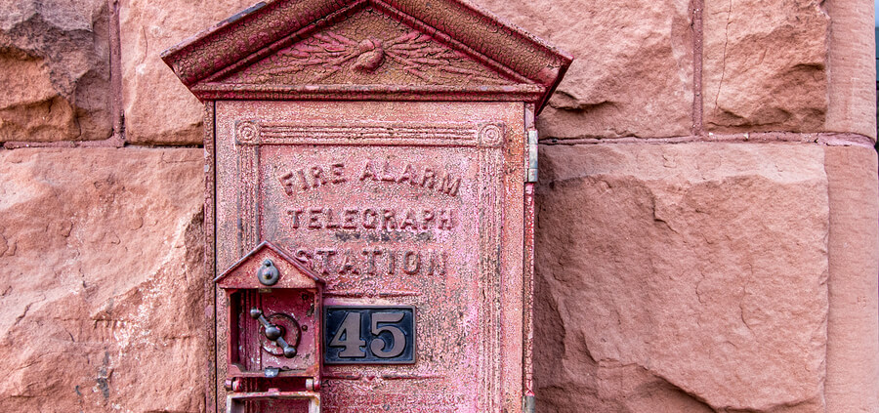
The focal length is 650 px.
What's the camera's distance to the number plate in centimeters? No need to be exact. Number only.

56

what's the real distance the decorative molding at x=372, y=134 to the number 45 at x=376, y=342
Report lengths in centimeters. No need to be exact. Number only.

18

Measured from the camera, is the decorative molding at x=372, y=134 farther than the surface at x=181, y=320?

No

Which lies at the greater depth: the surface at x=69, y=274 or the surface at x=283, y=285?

surface at x=69, y=274

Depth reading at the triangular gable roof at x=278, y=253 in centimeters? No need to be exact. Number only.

53

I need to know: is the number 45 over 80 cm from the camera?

No

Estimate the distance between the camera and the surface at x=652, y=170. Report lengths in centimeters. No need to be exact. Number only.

70

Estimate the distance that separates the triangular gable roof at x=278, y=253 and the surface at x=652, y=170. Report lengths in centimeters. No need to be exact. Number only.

41

